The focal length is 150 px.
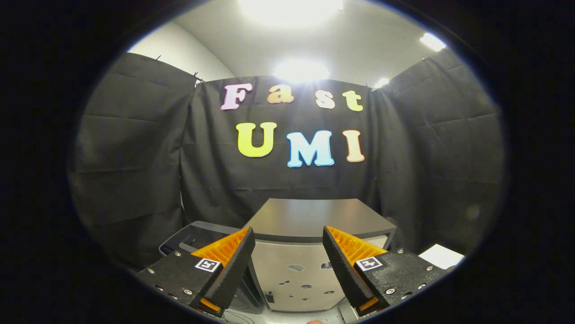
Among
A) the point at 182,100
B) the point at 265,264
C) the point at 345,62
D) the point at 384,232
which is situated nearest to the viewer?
the point at 384,232

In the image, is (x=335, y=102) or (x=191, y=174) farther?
(x=335, y=102)

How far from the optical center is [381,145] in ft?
3.308

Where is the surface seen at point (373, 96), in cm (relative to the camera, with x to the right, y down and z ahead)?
(77.4, -77.4, 108.1)

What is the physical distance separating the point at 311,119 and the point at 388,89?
0.768 m

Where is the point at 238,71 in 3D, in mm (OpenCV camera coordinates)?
(-1103, -2270, 2260)

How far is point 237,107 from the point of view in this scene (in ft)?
3.634

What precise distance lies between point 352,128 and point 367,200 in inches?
26.89

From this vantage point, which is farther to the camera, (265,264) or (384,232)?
(265,264)

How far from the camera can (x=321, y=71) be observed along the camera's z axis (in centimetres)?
222.5

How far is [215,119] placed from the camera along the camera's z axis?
3.436 ft

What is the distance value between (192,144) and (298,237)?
112.3 cm

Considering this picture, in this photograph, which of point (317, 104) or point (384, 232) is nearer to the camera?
point (384, 232)

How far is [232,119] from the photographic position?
3.600ft

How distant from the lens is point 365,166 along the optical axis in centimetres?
105.2

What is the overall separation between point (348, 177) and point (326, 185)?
0.182 metres

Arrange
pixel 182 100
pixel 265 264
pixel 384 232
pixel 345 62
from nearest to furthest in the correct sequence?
pixel 384 232 → pixel 265 264 → pixel 182 100 → pixel 345 62

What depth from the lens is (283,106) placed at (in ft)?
3.758

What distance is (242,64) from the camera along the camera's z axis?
203.4 cm

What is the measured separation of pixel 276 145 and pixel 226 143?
39.8cm

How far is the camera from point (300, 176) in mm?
1092

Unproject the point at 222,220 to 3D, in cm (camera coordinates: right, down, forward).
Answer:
(-54.5, 46.9, 99.4)

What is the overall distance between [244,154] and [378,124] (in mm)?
1140
